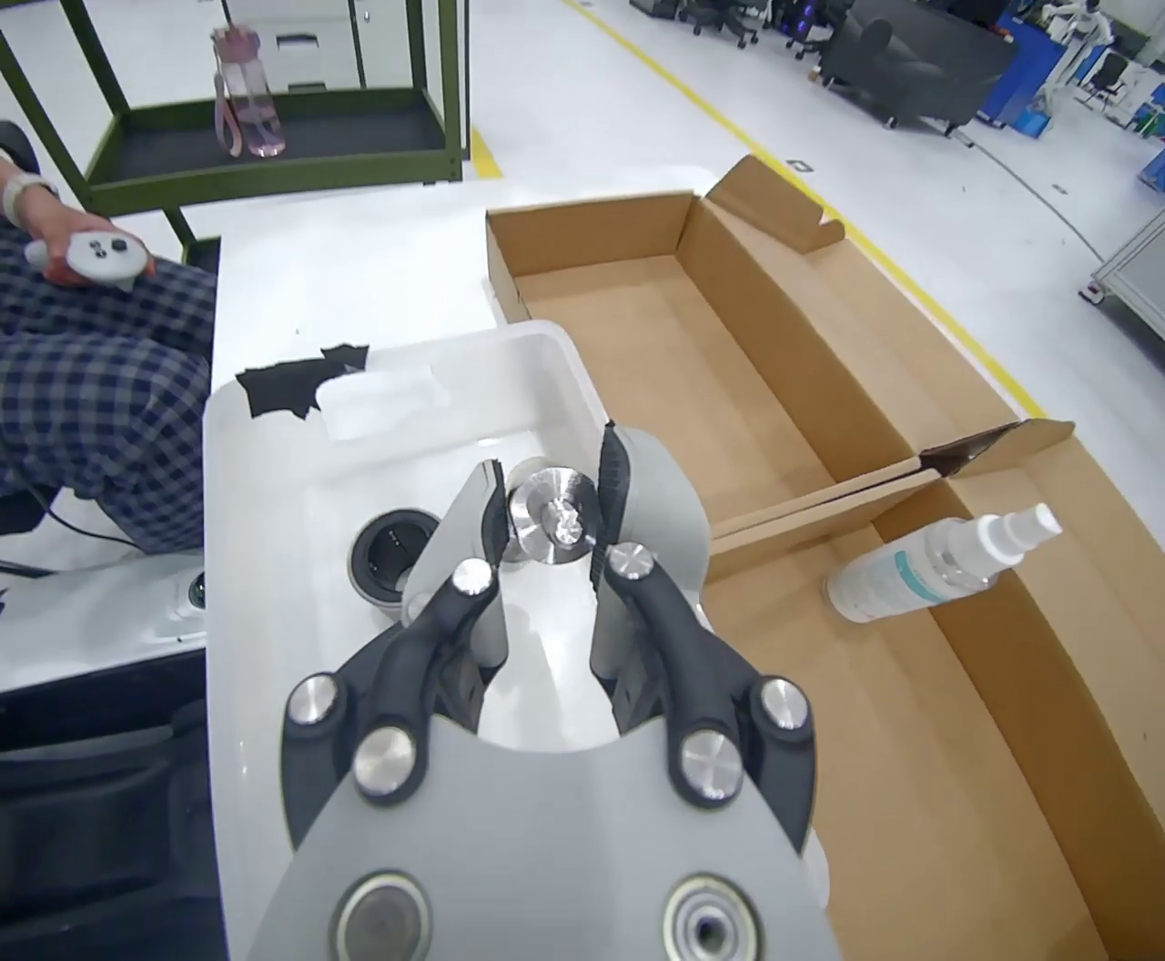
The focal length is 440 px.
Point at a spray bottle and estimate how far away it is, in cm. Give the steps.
Position in the image: (928, 565)
Edge pixels: (931, 523), (957, 599)
Apparent size = √((957 − 931)² + (599 − 523)²) = 80 px
Actual size ≈ 4.2 cm
Distance = focal length × actual size ÷ apparent size = 440 × 4.2 ÷ 80 = 23.1 cm
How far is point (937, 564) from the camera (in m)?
0.211
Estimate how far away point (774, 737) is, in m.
0.064
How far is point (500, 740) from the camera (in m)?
0.242
